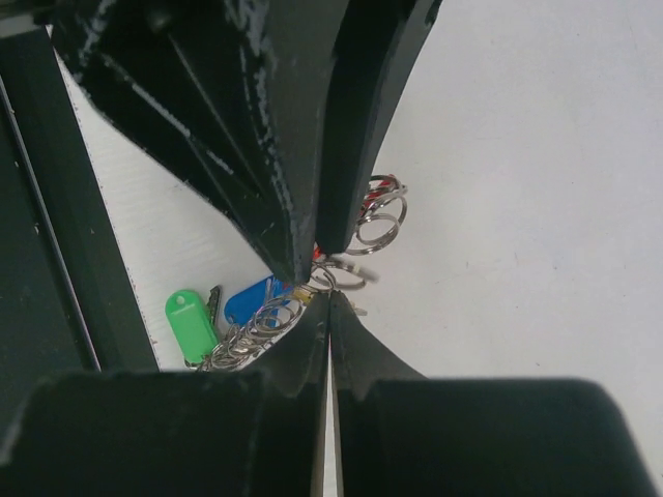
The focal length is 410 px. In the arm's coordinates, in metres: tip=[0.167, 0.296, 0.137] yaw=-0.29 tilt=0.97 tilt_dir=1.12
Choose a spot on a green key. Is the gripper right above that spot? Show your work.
Green key: pixel (188, 315)
Spot straight below the gripper: (287, 291)
Error right in the image ≈ -0.062 m
Error up in the image ≈ -0.014 m
Image right, in the arm's axes = (cos(yaw), sin(yaw)) = (cos(-0.29), sin(-0.29)) = (0.958, -0.286)
Image up, in the arm's axes = (-sin(yaw), cos(yaw)) = (0.286, 0.958)
Move = error right × image right + error up × image up = -0.062 × (0.958, -0.286) + (-0.014) × (0.286, 0.958) = (-0.063, 0.004) m
New position = tip + move = (0.167, 0.296) + (-0.063, 0.004) = (0.104, 0.300) m
Distance to move = √((-0.063)² + 0.004²) = 0.063 m
Lined up (within 0.02 m)? 0.063 ≥ 0.02, so no
